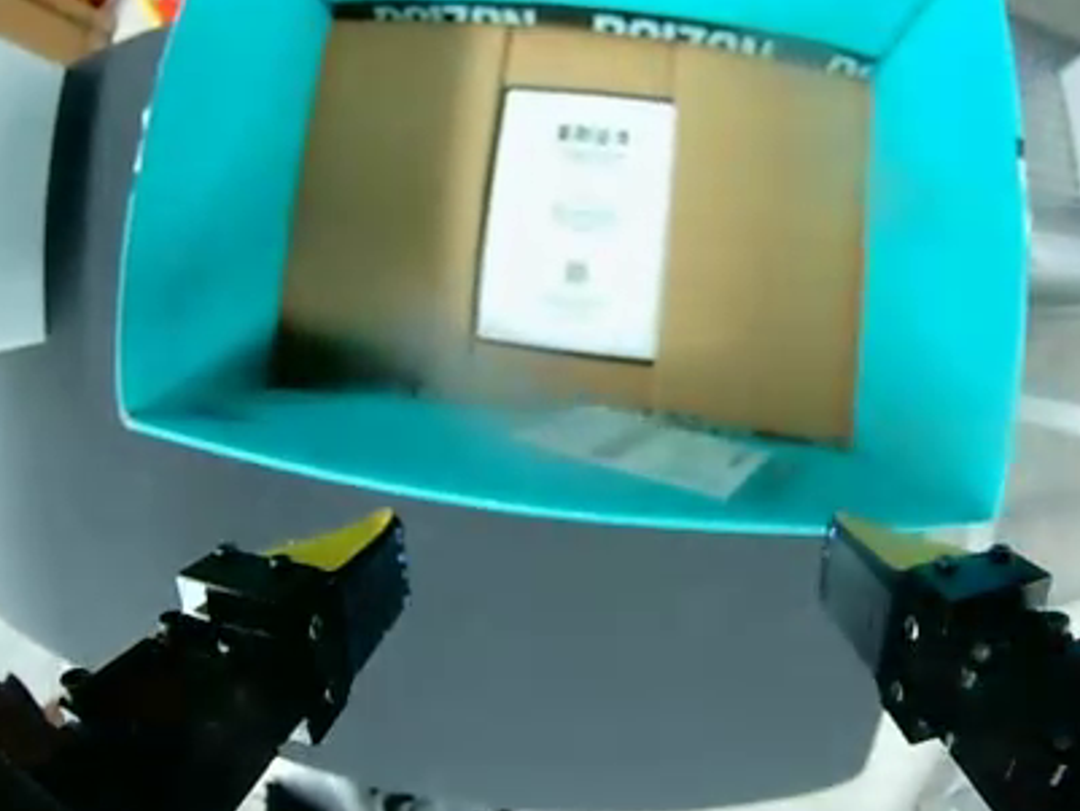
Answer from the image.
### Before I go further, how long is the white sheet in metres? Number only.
0.163

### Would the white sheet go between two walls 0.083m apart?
no

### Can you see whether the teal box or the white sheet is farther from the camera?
white sheet

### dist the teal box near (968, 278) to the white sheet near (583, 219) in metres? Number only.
0.221

